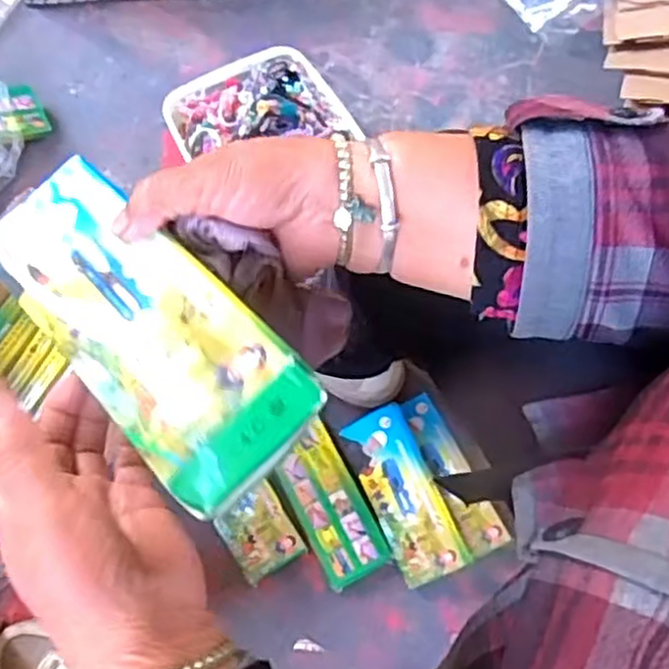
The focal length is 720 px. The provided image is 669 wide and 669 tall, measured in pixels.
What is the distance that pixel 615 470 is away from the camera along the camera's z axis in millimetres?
281

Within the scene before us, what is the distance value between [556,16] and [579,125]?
2.687ft

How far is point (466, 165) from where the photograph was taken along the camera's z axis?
1.089 ft

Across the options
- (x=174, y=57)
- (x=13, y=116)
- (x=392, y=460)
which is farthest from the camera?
(x=174, y=57)

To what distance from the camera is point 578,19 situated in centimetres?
103.3

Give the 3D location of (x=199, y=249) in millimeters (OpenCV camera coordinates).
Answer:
(-65, -41, 342)

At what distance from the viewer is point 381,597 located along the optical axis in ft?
2.516

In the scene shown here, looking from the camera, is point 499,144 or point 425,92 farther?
point 425,92

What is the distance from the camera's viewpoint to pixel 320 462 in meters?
0.787

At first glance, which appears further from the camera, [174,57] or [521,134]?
[174,57]

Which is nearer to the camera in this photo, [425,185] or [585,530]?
[585,530]

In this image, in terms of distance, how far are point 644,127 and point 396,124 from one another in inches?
27.13

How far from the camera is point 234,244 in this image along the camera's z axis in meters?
0.330

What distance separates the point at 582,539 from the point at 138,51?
0.990 metres

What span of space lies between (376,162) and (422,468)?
1.645ft

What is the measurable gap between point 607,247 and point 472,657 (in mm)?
214

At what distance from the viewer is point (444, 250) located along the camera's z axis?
1.126 feet

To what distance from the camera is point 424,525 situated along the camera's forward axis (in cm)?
75.3

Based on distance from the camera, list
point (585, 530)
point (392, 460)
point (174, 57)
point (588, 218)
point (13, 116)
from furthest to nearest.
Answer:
point (174, 57) → point (13, 116) → point (392, 460) → point (588, 218) → point (585, 530)

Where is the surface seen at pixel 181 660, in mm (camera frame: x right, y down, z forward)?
(-57, 122, 265)

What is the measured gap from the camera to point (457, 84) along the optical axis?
1023 mm

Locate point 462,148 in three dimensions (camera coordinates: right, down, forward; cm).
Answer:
(5.9, -8.6, 33.9)

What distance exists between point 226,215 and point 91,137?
0.747 meters
